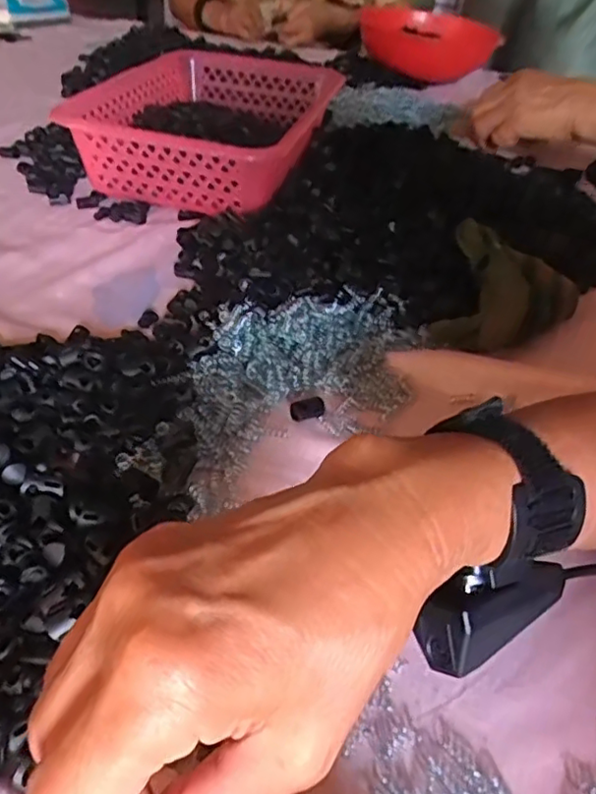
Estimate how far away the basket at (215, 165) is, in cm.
64.0
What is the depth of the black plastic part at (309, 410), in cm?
37.5
